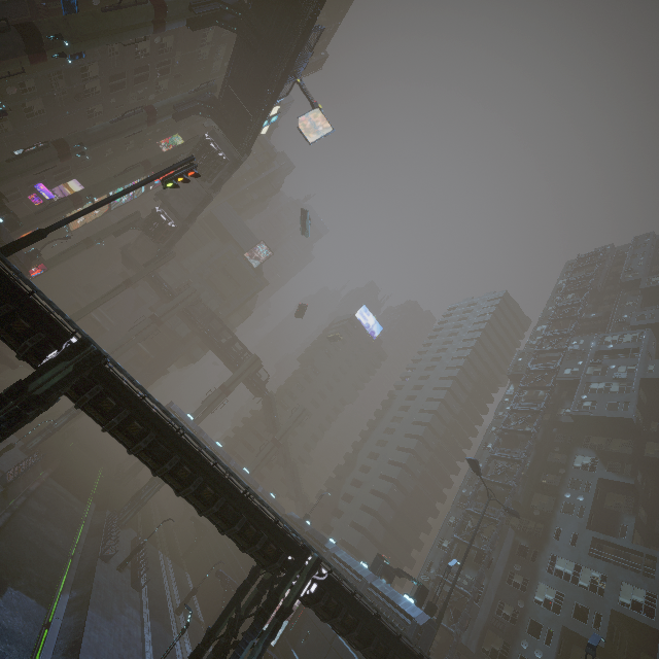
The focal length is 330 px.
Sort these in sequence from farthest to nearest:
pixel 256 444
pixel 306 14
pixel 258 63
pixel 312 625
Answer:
pixel 256 444 → pixel 258 63 → pixel 312 625 → pixel 306 14

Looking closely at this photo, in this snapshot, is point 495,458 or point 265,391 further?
point 265,391

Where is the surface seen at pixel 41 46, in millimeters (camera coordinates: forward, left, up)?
(20484, 17892, 17572)

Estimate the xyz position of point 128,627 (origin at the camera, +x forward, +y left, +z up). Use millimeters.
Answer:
(25047, 15302, -22660)

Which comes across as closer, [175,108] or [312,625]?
[312,625]

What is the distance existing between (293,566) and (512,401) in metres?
43.3

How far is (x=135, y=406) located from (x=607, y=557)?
4262cm

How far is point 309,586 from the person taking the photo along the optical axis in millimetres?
15859

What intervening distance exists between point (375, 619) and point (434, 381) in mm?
56887

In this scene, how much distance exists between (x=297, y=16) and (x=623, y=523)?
5435 cm

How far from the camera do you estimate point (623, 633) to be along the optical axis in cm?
2803

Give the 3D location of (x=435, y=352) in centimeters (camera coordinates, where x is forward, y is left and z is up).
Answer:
(7881, -2524, -554)

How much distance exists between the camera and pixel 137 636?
2497cm

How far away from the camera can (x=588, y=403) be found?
40188 mm

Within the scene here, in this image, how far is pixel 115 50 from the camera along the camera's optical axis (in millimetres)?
33844

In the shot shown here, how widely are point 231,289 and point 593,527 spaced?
7155 cm

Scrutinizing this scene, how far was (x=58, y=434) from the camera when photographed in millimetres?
53656

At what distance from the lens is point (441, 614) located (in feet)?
82.4

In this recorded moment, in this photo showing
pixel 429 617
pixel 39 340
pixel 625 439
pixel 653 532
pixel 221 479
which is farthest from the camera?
pixel 625 439

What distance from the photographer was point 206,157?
132 ft

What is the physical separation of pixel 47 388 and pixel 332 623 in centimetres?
1633

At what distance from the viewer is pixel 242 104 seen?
34.8m

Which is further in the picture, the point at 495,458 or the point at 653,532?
the point at 495,458
